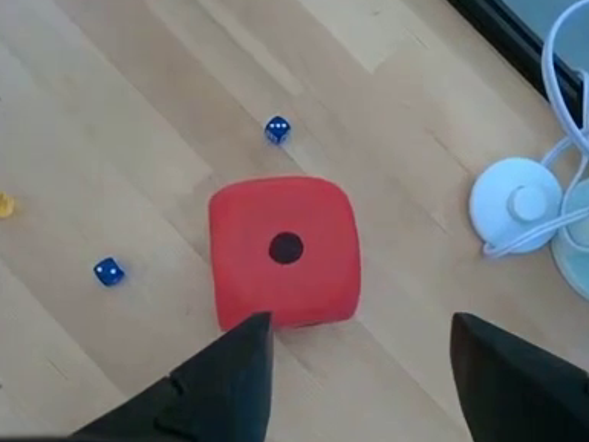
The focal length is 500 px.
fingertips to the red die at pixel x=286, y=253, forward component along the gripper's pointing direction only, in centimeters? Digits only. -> 14.7
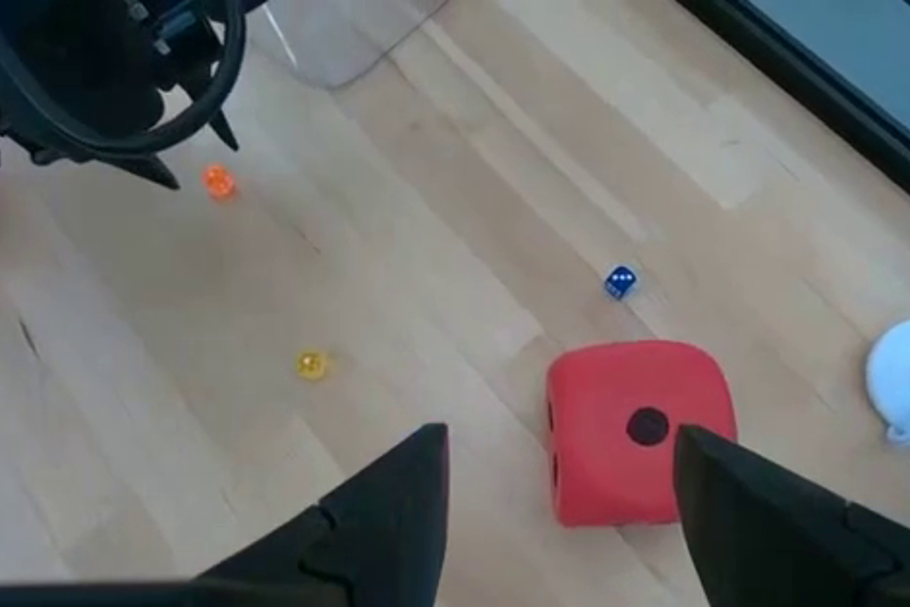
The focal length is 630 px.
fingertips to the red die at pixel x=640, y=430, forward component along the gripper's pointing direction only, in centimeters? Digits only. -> 14.7
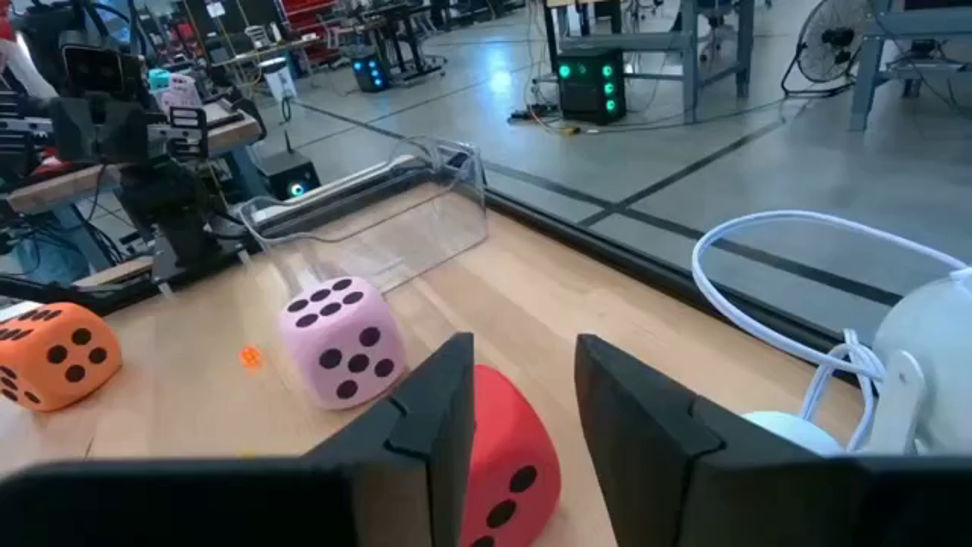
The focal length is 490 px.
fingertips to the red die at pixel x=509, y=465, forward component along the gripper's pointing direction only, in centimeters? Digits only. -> 9.4
